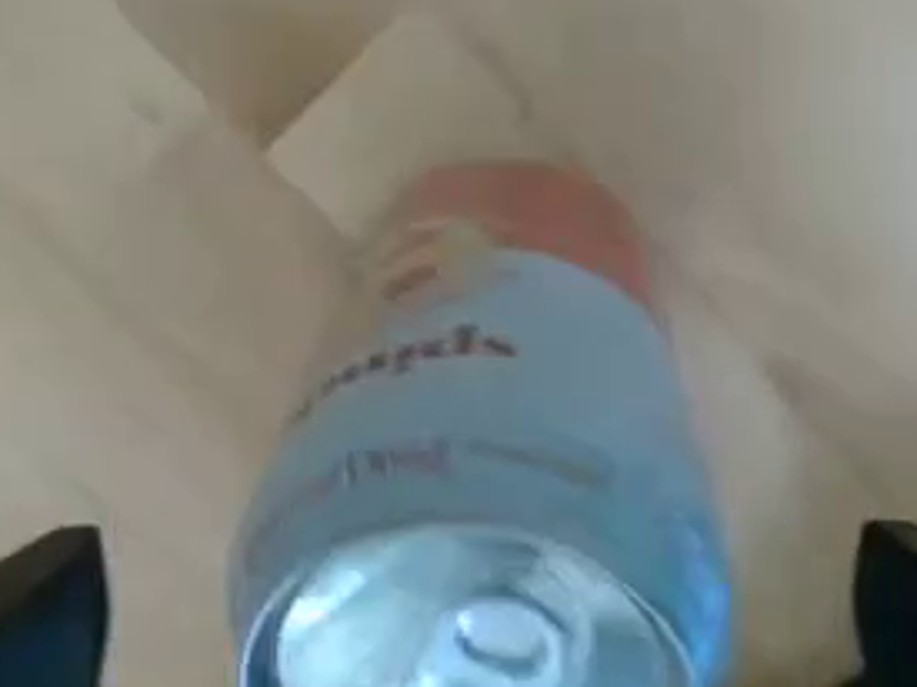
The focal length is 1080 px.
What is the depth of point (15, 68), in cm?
22.4
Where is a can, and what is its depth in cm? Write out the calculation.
Location: (475, 571)
Edge pixels: (245, 518), (715, 518)
Apparent size = 715 − 245 = 470 px
Physical size ≈ 5.7 cm
Depth = focal length × physical size ÷ apparent size = 1080 × 5.7 ÷ 470 = 13.1 cm
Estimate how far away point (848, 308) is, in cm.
22.4
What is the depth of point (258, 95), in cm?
22.0
